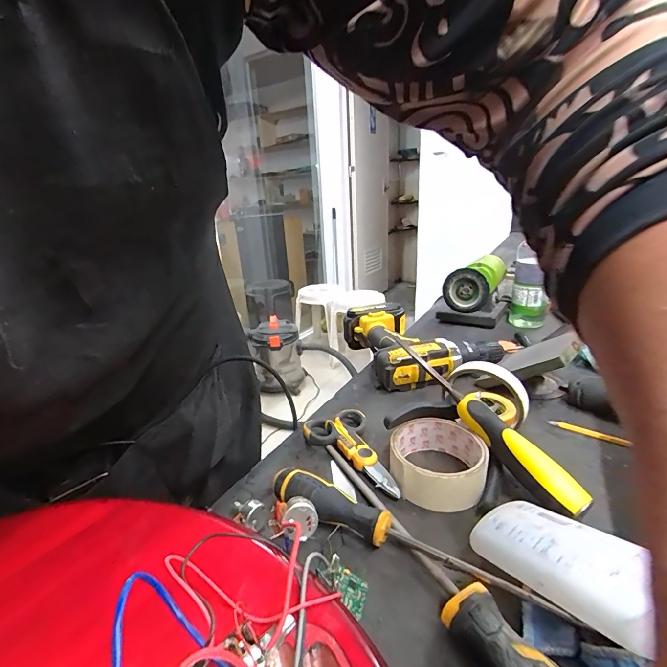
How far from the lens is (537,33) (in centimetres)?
16.1

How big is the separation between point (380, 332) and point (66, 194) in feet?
1.642

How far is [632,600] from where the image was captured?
175 millimetres

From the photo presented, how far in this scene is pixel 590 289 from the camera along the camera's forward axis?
0.429 ft

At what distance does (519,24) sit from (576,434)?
386 mm

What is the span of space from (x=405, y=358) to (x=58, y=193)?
16.13 inches

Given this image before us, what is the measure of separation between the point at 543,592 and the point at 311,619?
13.8cm

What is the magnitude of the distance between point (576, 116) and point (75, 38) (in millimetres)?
193

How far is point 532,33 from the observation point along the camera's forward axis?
6.32 inches

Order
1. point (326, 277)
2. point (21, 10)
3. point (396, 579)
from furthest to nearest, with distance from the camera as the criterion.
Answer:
point (326, 277), point (396, 579), point (21, 10)

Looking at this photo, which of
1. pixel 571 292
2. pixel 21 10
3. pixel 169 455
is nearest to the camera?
pixel 21 10

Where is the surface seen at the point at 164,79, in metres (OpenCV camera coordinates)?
(-0.064, -0.096, 0.136)

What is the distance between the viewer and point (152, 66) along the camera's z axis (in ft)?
0.426

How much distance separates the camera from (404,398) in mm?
487

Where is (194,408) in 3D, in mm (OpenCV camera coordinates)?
(-142, 77, 367)

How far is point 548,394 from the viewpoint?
1.550 ft

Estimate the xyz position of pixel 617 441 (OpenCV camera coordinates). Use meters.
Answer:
(0.294, 0.112, 0.370)

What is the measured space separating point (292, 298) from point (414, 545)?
8.577ft

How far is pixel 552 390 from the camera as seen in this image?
478 millimetres

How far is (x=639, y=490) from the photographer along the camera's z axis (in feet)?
1.033

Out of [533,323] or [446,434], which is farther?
[533,323]

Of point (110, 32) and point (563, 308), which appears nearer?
point (110, 32)

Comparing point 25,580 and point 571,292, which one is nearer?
point 571,292
